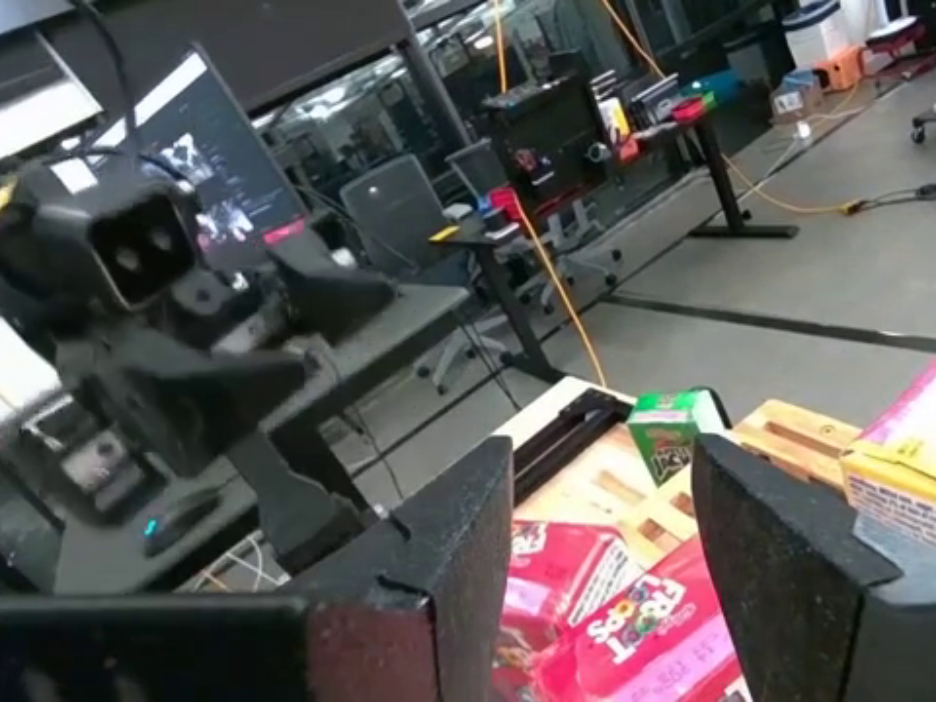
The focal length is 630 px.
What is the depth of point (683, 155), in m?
4.626
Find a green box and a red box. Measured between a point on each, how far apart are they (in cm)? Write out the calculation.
Green box: at (675, 416), depth ≈ 55.8 cm
Red box: at (648, 652), depth ≈ 16.7 cm
Offset across the image ≈ 8.8 cm
Depth offset = 55.8 − 16.7 = 39.1 cm
Distance = √(offset across the image² + depth offset²) = √(8.8² + 39.1²) = 40.1 cm
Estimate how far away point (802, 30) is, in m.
4.685
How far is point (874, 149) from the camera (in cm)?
370.8
